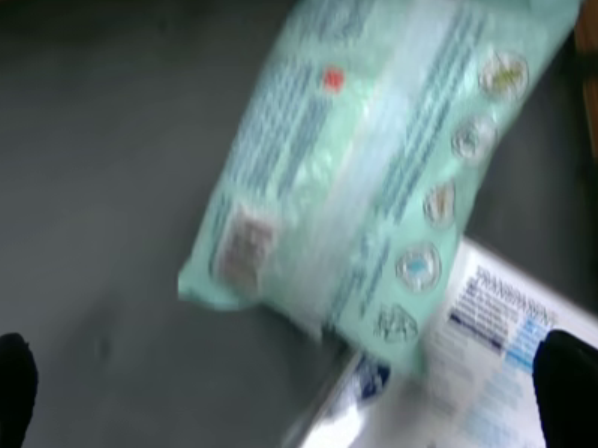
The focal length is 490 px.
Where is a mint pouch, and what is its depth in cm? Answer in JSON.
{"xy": [417, 45], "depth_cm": 13.1}
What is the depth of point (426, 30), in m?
0.131
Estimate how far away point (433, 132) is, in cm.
13.1
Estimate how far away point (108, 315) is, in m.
0.165
